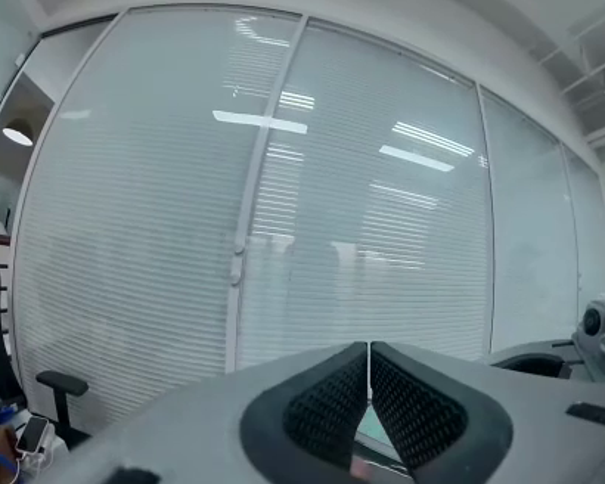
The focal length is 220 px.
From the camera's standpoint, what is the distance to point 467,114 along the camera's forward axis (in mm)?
854

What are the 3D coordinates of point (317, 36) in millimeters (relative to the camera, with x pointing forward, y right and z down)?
(849, 9, -988)

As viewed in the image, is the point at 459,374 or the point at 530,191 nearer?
the point at 459,374

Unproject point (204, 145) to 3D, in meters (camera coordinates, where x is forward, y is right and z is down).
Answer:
(0.756, -0.357, -0.330)

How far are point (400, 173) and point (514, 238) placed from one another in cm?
72.0

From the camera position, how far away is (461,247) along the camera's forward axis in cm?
77.3

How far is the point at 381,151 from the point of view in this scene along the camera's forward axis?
0.797m

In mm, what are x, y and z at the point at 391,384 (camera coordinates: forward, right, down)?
(80, 34, 62)

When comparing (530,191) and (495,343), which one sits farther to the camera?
(530,191)

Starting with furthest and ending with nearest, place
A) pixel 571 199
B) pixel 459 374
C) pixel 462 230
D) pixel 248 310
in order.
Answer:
1. pixel 571 199
2. pixel 462 230
3. pixel 248 310
4. pixel 459 374

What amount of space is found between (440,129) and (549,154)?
43.12 inches

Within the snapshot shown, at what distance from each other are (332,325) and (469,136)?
110.4 centimetres

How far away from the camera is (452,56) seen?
891 millimetres

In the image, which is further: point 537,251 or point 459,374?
point 537,251

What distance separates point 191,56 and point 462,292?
60.72 inches

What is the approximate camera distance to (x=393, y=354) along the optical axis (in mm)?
86

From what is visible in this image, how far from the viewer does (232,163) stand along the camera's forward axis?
75.6 centimetres

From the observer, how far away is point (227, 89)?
78.5 cm

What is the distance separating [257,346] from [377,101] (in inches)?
41.56

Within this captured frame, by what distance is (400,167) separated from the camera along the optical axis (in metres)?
0.795

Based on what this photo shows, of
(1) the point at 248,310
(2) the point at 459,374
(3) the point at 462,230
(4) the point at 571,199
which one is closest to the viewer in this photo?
(2) the point at 459,374

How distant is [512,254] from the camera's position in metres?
0.780

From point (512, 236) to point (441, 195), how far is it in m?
0.494
